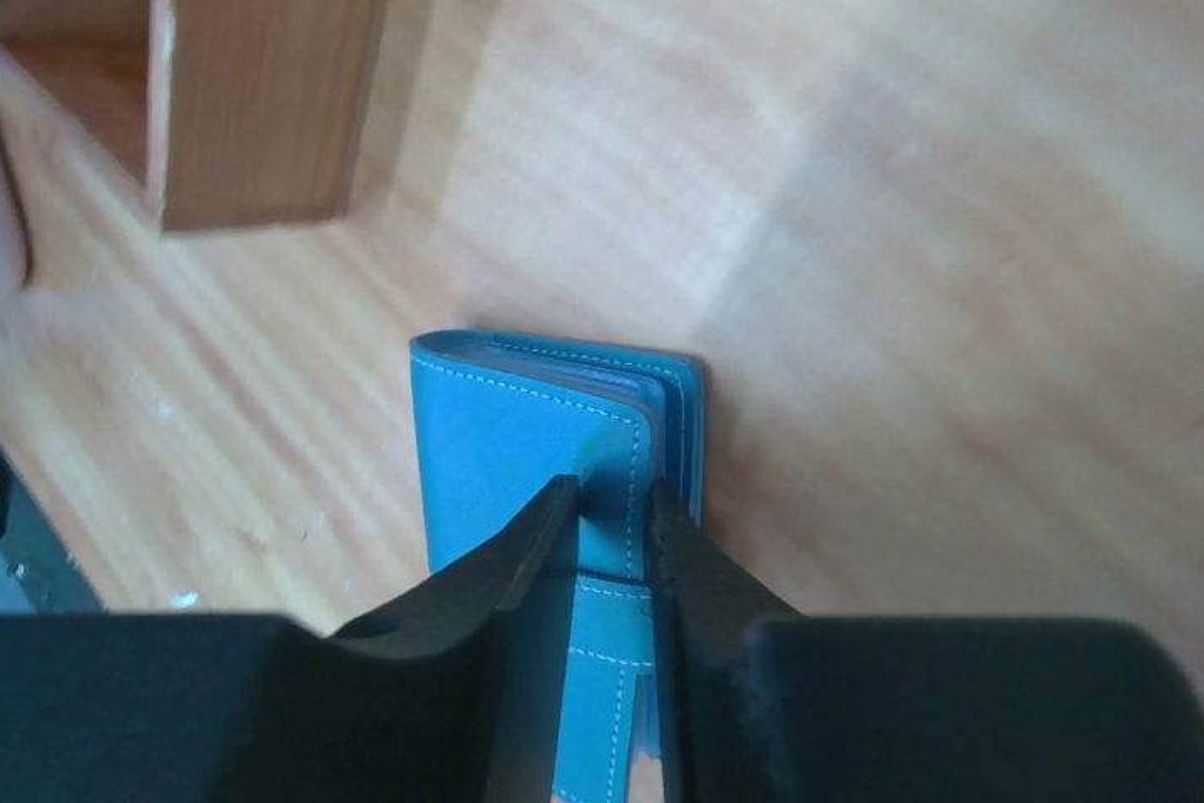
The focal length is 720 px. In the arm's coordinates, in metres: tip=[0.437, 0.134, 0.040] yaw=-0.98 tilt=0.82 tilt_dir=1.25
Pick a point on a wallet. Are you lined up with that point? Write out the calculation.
Wallet: pixel (539, 409)
Where the gripper would land if lowered straight down: (610, 492)
Error right in the picture ≈ -0.016 m
Error up in the picture ≈ 0.016 m
Picture right, in the arm's axes = (cos(yaw), sin(yaw)) = (cos(-0.98), sin(-0.98)) = (0.557, -0.830)
Picture up, in the arm's axes = (-sin(yaw), cos(yaw)) = (0.830, 0.557)
Move = error right × picture right + error up × picture up = -0.016 × (0.557, -0.830) + 0.016 × (0.830, 0.557) = (0.004, 0.022) m
Target = tip + move = (0.437, 0.134) + (0.004, 0.022) = (0.441, 0.156) m
Length of the move = √(0.004² + 0.022²) = 0.022 m
Lined up (within 0.02 m)? 0.022 ≥ 0.02, so no
